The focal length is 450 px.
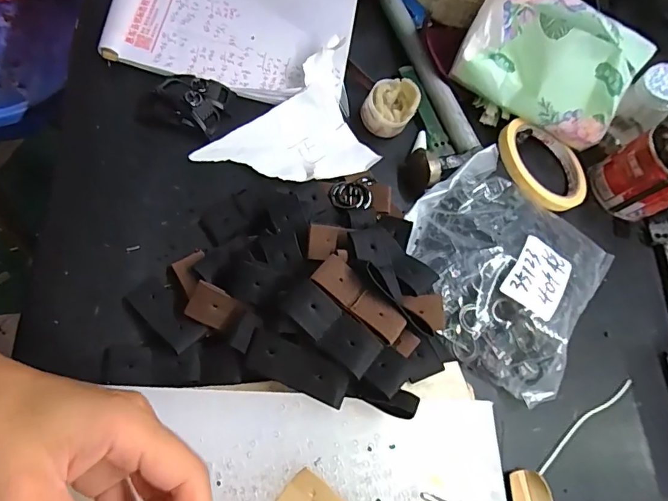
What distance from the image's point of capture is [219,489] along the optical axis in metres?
0.251

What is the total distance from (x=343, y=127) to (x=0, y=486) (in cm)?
34.6

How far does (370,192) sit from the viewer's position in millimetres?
373

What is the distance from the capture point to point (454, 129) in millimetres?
430

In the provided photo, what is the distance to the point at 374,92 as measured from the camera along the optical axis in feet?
1.333

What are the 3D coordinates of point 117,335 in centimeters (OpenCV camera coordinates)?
(-15.0, 5.8, 30.0)

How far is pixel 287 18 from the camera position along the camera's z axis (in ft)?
1.350

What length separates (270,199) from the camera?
35.2cm

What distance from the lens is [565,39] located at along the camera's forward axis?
0.388 meters

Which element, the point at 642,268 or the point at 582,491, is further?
the point at 642,268

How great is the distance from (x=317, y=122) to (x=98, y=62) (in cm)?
20.2

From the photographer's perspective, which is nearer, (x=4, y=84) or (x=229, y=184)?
(x=229, y=184)

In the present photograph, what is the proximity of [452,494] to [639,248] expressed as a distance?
11.99 inches

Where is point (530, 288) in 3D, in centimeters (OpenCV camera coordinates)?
(14.1, 2.7, 35.6)

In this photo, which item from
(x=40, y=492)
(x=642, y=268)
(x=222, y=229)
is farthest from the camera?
(x=642, y=268)

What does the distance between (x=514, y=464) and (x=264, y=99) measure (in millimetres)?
346

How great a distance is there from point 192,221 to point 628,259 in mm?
386

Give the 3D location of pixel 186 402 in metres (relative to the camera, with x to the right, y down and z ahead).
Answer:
(-0.088, 0.089, 0.262)

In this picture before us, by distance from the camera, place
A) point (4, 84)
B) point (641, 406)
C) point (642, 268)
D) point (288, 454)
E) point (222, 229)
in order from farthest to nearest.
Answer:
point (4, 84) > point (642, 268) > point (641, 406) > point (222, 229) > point (288, 454)

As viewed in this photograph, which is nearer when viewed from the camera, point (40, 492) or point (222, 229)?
point (40, 492)

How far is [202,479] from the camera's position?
182mm

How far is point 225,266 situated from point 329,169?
0.421ft

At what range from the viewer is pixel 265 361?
28.2 cm
